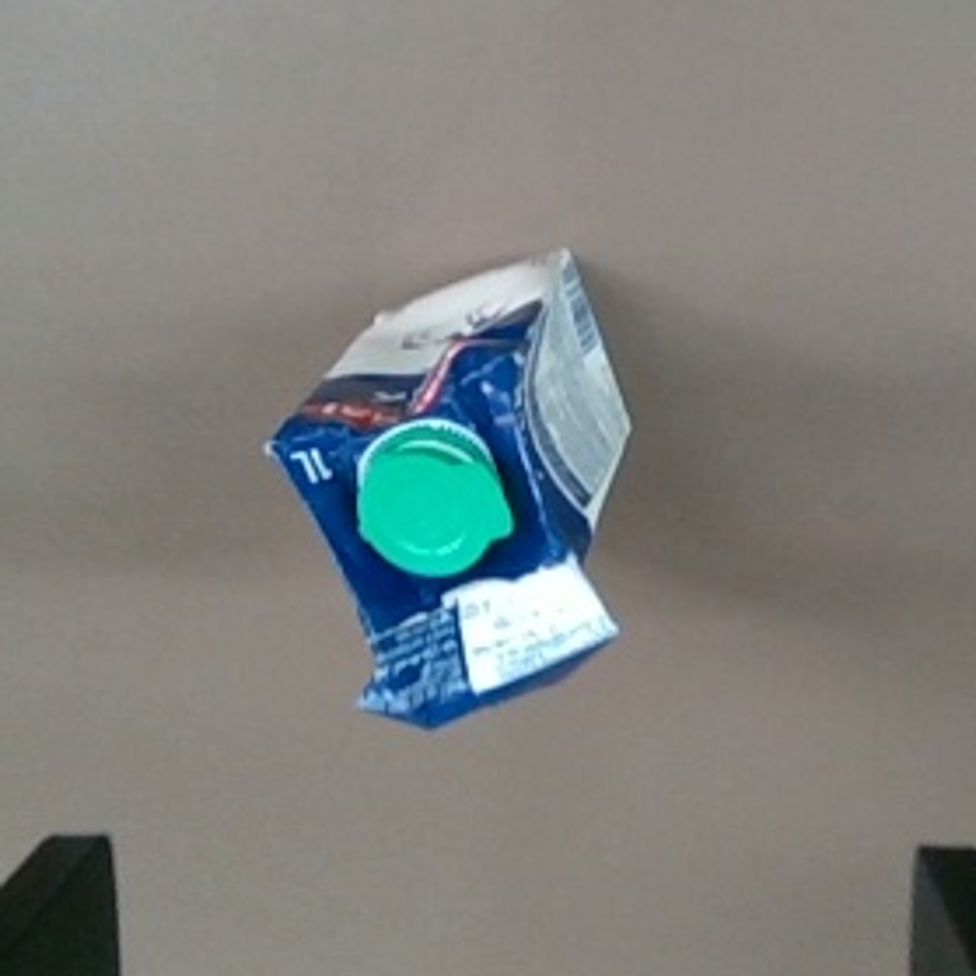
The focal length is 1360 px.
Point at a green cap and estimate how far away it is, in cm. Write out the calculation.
Location: (435, 505)
Endpoints: (403, 425), (453, 574)
Apparent span = √((453 - 403)² + (574 - 425)²) = 157 px
Actual span ≈ 3.5 cm
Distance = focal length · actual span / apparent span = 1360 · 3.5 / 157 = 30.3 cm
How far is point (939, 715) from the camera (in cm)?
51.8
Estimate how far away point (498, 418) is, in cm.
30.7
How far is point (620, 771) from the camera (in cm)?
52.3
